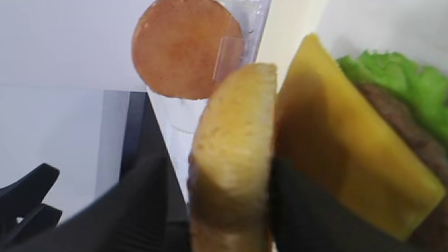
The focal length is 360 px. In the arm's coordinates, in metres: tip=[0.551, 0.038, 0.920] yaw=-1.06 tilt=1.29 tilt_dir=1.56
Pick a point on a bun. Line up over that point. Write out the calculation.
Bun: at (231, 214)
Going straight down, the gripper lands at: (221, 173)
Gap right in the picture ≈ 0.012 m
Gap up in the picture ≈ -0.011 m
Picture right, in the arm's axes = (cos(yaw), sin(yaw)) = (cos(-1.06), sin(-1.06)) = (0.489, -0.872)
Picture up, in the arm's axes = (-sin(yaw), cos(yaw)) = (0.872, 0.489)
Move = gap right × picture right + gap up × picture up = 0.012 × (0.489, -0.872) + (-0.011) × (0.872, 0.489) = (-0.004, -0.016) m
Target = tip + move = (0.551, 0.038) + (-0.004, -0.016) = (0.547, 0.022) m
Length of the move = √((-0.004)² + (-0.016)²) = 0.016 m
Lined up before moving (within 0.02 m)? 0.016 < 0.02, so yes
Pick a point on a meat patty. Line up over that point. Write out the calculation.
Meat patty: at (416, 139)
Going straight down, the gripper lands at: (221, 173)
Gap right in the picture ≈ 0.026 m
Gap up in the picture ≈ 0.012 m
Picture right, in the arm's axes = (cos(yaw), sin(yaw)) = (cos(-1.06), sin(-1.06)) = (0.489, -0.872)
Picture up, in the arm's axes = (-sin(yaw), cos(yaw)) = (0.872, 0.489)
Move = gap right × picture right + gap up × picture up = 0.026 × (0.489, -0.872) + 0.012 × (0.872, 0.489) = (0.023, -0.017) m
Target = tip + move = (0.551, 0.038) + (0.023, -0.017) = (0.574, 0.021) m
Length of the move = √(0.023² + (-0.017)²) = 0.029 m
Lined up before moving (within 0.02 m)? 0.029 ≥ 0.02, so no
